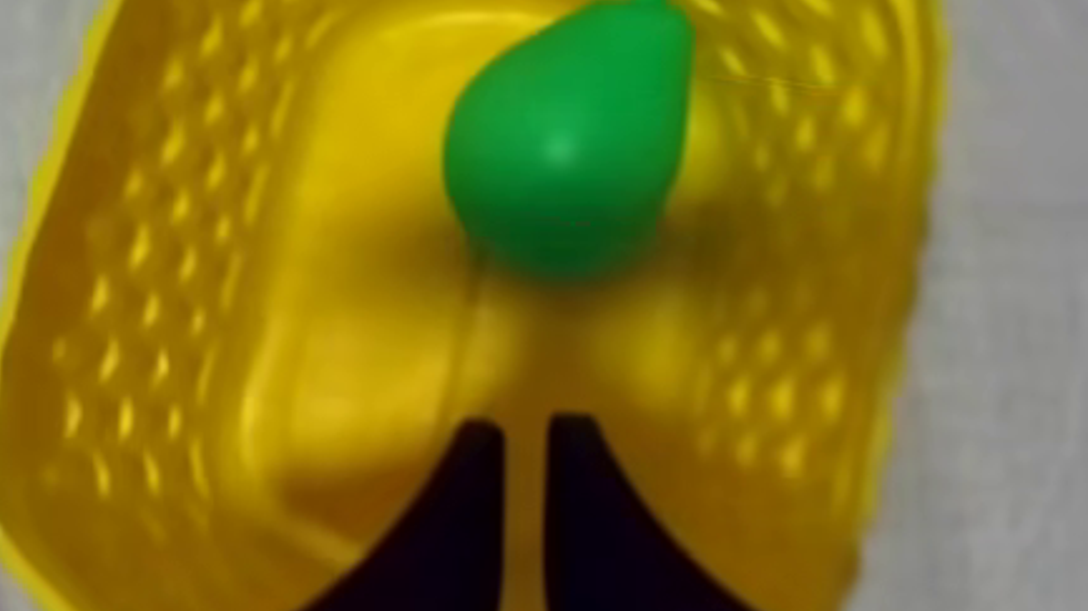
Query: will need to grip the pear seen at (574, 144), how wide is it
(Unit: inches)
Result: 2.8 inches.
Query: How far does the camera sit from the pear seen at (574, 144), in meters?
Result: 0.238 meters.
